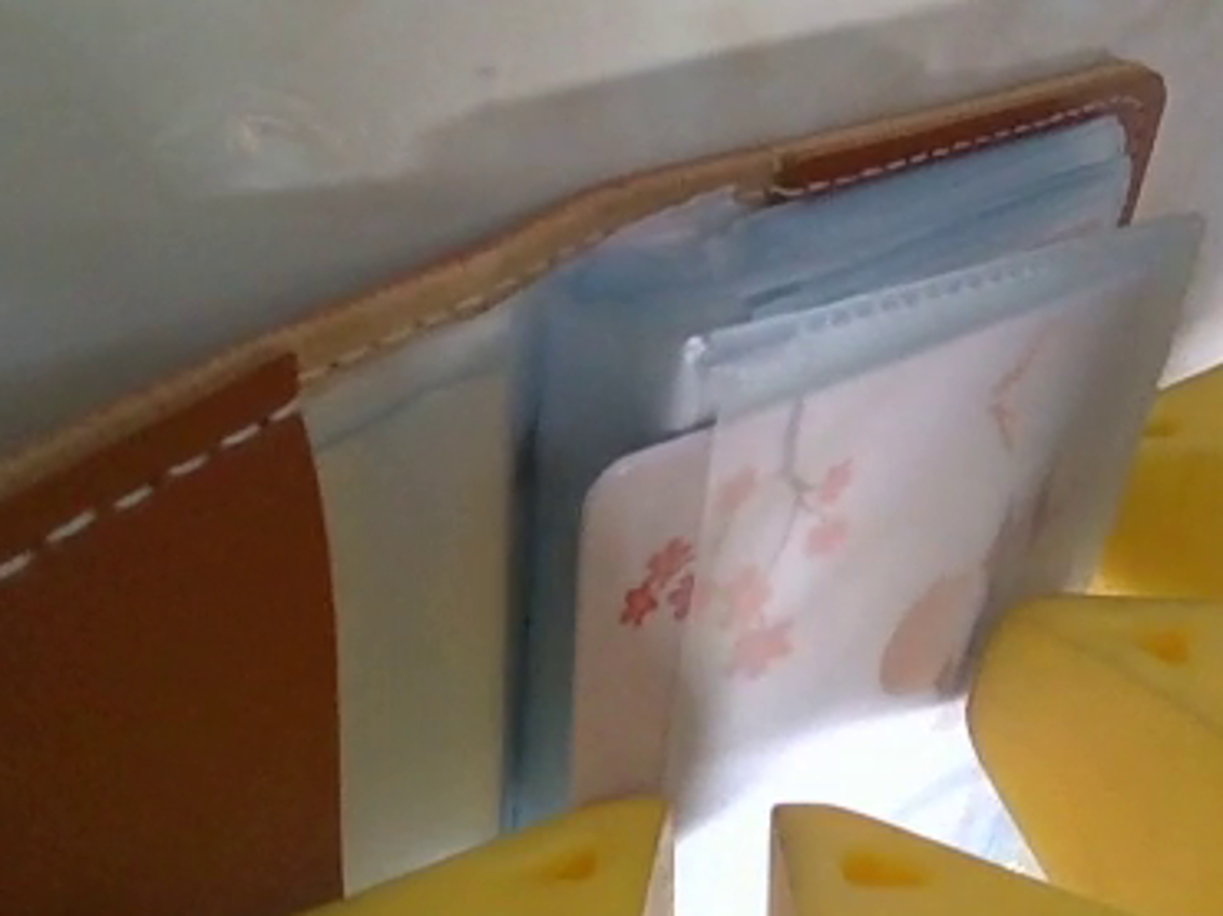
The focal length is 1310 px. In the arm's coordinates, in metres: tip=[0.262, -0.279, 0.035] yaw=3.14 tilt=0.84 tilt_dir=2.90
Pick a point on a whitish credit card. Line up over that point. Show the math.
Whitish credit card: pixel (834, 510)
Spot straight below the gripper: (681, 829)
Error right in the picture ≈ 0.015 m
Error up in the picture ≈ 0.022 m
Picture right, in the arm's axes = (cos(yaw), sin(yaw)) = (cos(3.14), sin(3.14)) = (-1.000, 0.002)
Picture up, in the arm's axes = (-sin(yaw), cos(yaw)) = (-0.002, -1.000)
Move = error right × picture right + error up × picture up = 0.015 × (-1.000, 0.002) + 0.022 × (-0.002, -1.000) = (-0.015, -0.022) m
Goal = tip + move = (0.262, -0.279) + (-0.015, -0.022) = (0.247, -0.301) m
Distance to move = √((-0.015)² + (-0.022)²) = 0.027 m
Lined up before the move (within 0.02 m)? 0.027 ≥ 0.02, so no
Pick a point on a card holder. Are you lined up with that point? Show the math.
Card holder: pixel (8, 706)
Spot straight below the gripper: (681, 829)
Error right in the picture ≈ -0.035 m
Error up in the picture ≈ 0.038 m
Picture right, in the arm's axes = (cos(yaw), sin(yaw)) = (cos(3.14), sin(3.14)) = (-1.000, 0.002)
Picture up, in the arm's axes = (-sin(yaw), cos(yaw)) = (-0.002, -1.000)
Move = error right × picture right + error up × picture up = -0.035 × (-1.000, 0.002) + 0.038 × (-0.002, -1.000) = (0.035, -0.038) m
Goal = tip + move = (0.262, -0.279) + (0.035, -0.038) = (0.297, -0.317) m
Distance to move = √(0.035² + (-0.038)²) = 0.052 m
Lined up (within 0.02 m)? 0.052 ≥ 0.02, so no
